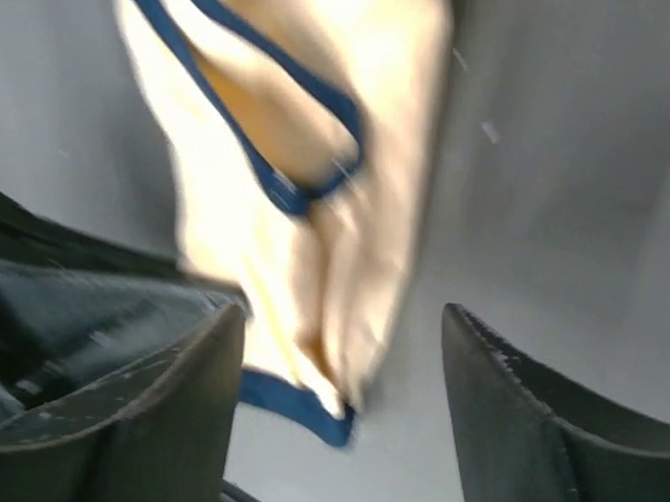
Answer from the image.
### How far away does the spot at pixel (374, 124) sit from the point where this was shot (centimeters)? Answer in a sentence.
Relative to the camera, the spot at pixel (374, 124) sits at a depth of 15.5 centimeters.

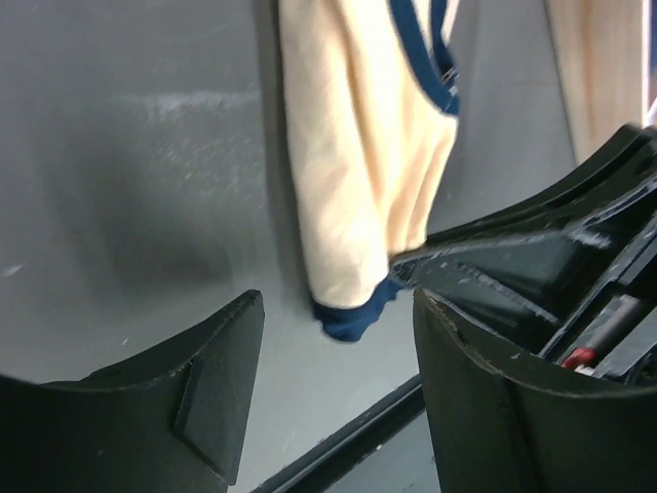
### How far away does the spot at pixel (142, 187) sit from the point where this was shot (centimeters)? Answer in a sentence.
Relative to the camera, the spot at pixel (142, 187) sits at a depth of 12.2 centimeters.

